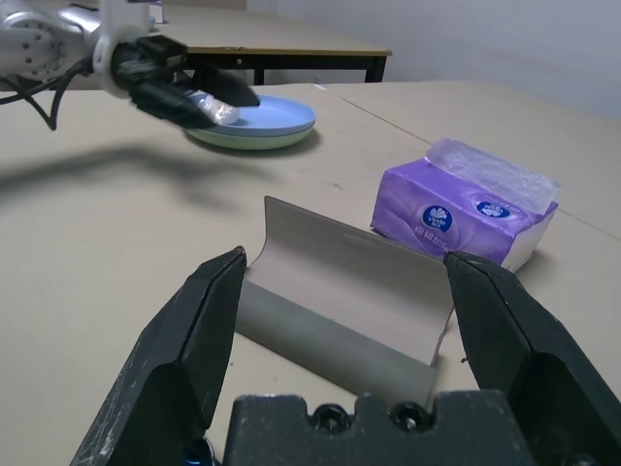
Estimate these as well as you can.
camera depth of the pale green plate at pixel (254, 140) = 45.9 cm.
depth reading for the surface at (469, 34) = 141.4 cm.
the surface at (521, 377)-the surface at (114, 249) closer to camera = The surface at (521, 377).
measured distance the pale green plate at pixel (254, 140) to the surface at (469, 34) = 132.7 cm.
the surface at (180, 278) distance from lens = 27.7 cm.
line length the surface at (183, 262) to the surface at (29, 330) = 10.4 cm.
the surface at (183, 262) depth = 29.2 cm.
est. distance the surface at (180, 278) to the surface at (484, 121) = 70.7 cm.
